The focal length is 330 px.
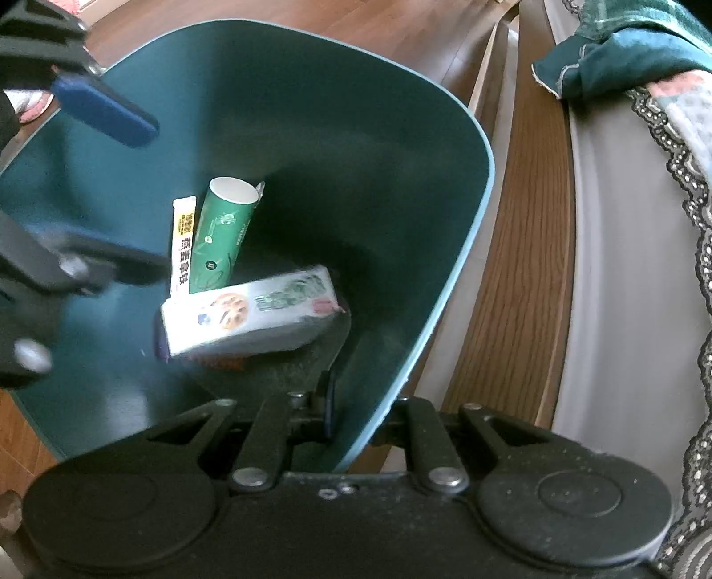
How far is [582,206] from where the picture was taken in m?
0.218

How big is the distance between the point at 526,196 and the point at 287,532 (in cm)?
32.8

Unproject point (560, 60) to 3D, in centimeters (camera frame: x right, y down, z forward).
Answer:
(25.6, -29.8, 27.2)

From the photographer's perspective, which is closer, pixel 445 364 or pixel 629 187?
pixel 629 187

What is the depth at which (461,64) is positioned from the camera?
0.654 metres

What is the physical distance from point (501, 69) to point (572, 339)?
31.89 inches

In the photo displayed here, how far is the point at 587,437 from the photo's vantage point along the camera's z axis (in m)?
0.142

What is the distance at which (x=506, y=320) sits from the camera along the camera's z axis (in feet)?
0.772

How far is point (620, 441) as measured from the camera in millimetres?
119

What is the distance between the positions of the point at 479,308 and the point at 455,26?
949 millimetres

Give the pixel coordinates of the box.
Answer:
(249, 312)

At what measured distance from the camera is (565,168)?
9.36 inches

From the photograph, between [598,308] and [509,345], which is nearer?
[598,308]

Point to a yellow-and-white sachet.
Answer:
(183, 245)

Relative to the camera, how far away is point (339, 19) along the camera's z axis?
536 mm

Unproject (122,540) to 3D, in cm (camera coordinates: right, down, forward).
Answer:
(-3.6, 3.7, 3.2)

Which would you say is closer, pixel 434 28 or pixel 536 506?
pixel 536 506

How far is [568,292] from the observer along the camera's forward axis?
195 mm

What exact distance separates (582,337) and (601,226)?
92 mm
